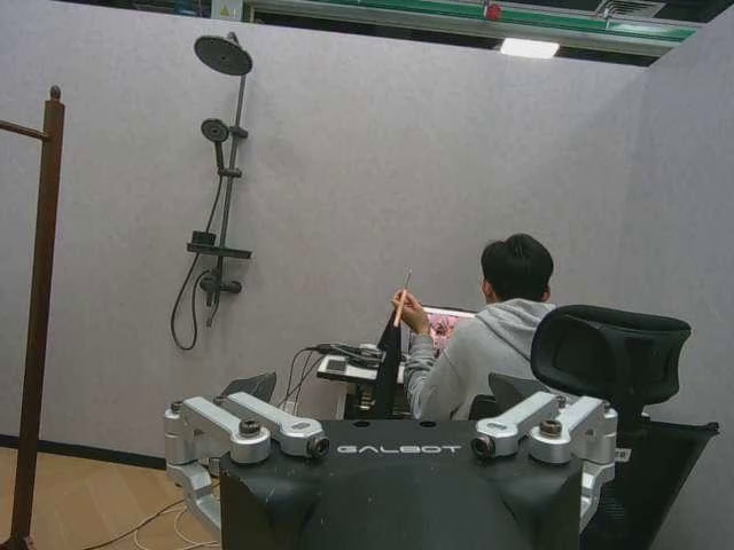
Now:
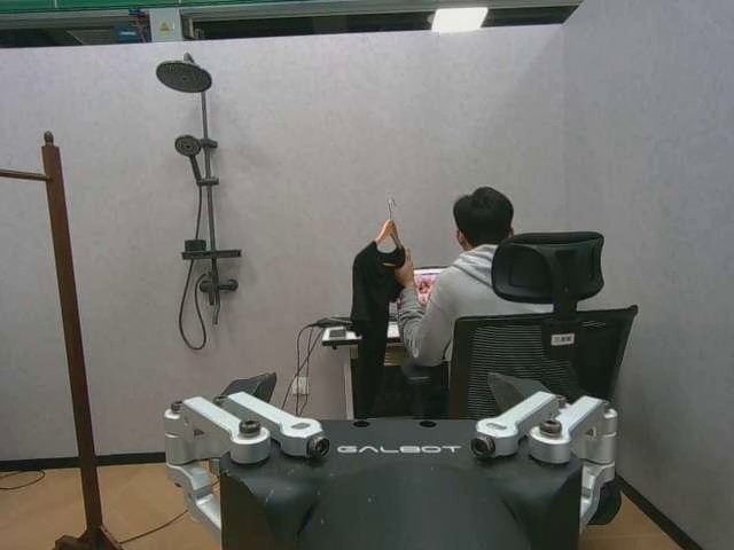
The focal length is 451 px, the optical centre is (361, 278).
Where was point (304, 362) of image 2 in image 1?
[295, 388]
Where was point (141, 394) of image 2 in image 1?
[117, 386]
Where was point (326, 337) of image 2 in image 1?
[322, 367]
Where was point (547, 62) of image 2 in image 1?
[623, 106]
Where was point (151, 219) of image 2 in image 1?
[164, 202]
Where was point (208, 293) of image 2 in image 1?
[207, 292]
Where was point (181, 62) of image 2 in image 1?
[223, 39]
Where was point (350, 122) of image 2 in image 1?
[394, 135]
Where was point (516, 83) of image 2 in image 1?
[584, 123]
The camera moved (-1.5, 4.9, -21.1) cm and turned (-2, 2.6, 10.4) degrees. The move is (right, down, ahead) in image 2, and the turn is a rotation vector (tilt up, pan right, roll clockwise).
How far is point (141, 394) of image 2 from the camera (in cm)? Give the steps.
Same point in image 1: (117, 386)
Lens distortion: small
Corrected for the turn = (117, 386) rotated by (2, -2.6, -10.4) degrees = (115, 417)
Disparity in x = 115 - 141 = -26 px
Pixels from centre = 115 - 361 = -246 px
Depth = (focal length * move right - pixels from centre * move ahead) / disparity = (451 * (-1.5) - (-246) * (-21.1)) / (-26) = (-676.5 - 5190.6) / (-26) = -5867.1 / (-26) = 225.7 cm
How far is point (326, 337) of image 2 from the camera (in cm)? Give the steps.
Same point in image 1: (322, 367)
Lens distortion: small
Corrected for the turn = (322, 367) rotated by (2, -2.6, -10.4) degrees = (317, 359)
Disparity in y = 359 - 337 = 22 px
Pixels from centre = 359 - 278 = 81 px
Depth = (focal length * move down - pixels from centre * move ahead) / disparity = (451 * 4.9 - 81 * (-21.1)) / 22 = (2209.9 - (-1709.1)) / 22 = 3919 / 22 = 178.1 cm
